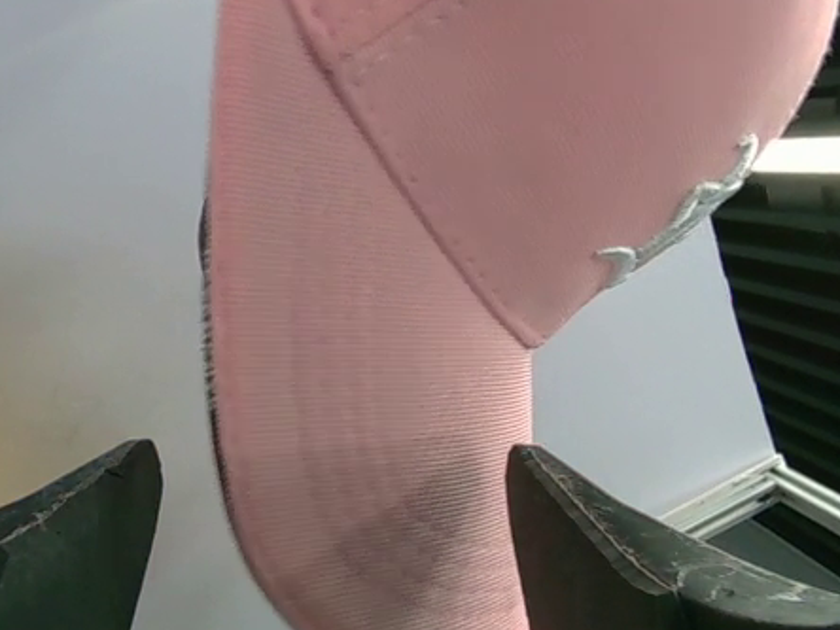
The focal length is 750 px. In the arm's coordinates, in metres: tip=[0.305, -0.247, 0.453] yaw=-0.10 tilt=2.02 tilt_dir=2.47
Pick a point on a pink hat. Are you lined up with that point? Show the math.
Pink hat: pixel (377, 192)
Where the gripper would land if lowered vertically: (330, 457)
Error right in the image: about -0.032 m, after correcting for the viewing angle (in raw pixels, the point is right of the landing spot)
Error up in the image: about -0.031 m, after correcting for the viewing angle (in raw pixels, the point is above the landing spot)
Image right, in the arm's axes = (cos(yaw), sin(yaw)) = (cos(-0.10), sin(-0.10)) = (0.995, -0.100)
Image up, in the arm's axes = (-sin(yaw), cos(yaw)) = (0.100, 0.995)
Move = error right * image right + error up * image up = -0.032 * (0.995, -0.100) + (-0.031) * (0.100, 0.995) = (-0.035, -0.028) m
Goal = tip + move = (0.305, -0.247) + (-0.035, -0.028) = (0.270, -0.275) m
Length of the move = sqrt((-0.035)^2 + (-0.028)^2) = 0.045 m
Lined up (within 0.02 m)? 0.045 >= 0.02, so no
